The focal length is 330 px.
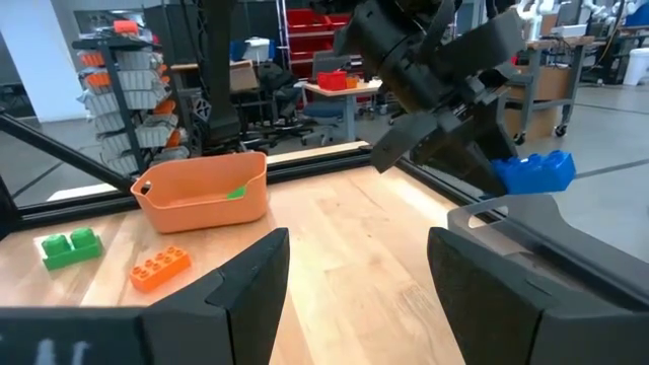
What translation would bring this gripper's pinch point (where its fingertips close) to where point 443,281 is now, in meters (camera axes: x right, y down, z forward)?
(0.023, 0.009, -0.016)

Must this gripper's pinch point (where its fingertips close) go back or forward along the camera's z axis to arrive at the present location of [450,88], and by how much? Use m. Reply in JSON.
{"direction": "forward", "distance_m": 0.161}

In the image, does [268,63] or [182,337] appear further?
[268,63]

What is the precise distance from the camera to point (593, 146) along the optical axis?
3051 millimetres

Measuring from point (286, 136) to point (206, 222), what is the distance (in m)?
3.091

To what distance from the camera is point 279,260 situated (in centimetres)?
8.9

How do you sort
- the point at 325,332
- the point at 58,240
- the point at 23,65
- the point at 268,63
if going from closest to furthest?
the point at 325,332, the point at 58,240, the point at 268,63, the point at 23,65

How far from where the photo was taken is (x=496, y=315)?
70mm

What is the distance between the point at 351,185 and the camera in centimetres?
63.3

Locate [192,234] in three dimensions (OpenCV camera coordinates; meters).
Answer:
(-0.207, 0.077, 0.506)

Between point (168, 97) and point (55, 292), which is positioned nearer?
point (55, 292)

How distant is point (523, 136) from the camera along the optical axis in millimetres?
3212

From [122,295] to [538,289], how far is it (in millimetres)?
442

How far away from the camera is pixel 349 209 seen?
1.791ft

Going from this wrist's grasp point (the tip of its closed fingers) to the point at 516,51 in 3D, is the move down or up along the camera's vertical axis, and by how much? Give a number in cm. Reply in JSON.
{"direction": "up", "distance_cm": 11.6}

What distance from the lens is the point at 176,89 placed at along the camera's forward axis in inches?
102.57

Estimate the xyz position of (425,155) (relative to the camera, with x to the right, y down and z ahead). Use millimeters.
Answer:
(84, -25, 279)

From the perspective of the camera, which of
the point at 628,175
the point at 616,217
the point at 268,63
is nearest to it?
the point at 616,217

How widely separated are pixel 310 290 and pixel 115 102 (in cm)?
226.4

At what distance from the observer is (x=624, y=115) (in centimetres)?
389.2

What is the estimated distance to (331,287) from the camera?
0.375 metres

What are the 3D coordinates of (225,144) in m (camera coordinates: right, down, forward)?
(-0.190, -0.076, 0.620)

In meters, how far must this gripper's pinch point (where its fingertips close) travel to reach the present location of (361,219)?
0.406

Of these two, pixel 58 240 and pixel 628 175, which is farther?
pixel 628 175

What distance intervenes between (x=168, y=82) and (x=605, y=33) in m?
5.421

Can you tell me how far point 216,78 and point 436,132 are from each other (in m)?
0.405

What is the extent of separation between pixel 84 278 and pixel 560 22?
4.325m
